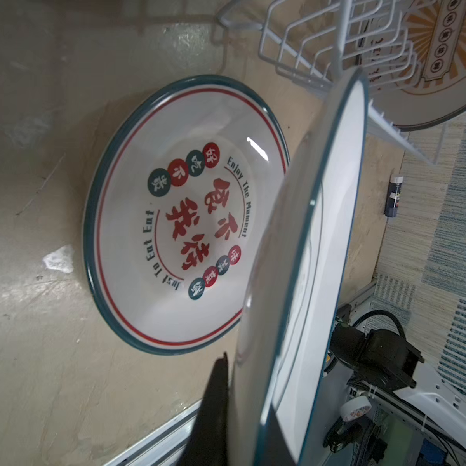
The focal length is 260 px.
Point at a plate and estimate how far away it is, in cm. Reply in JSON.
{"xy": [189, 175], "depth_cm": 19.8}
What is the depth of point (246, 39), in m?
0.221
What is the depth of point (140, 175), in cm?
16.6
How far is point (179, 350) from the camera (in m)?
0.216
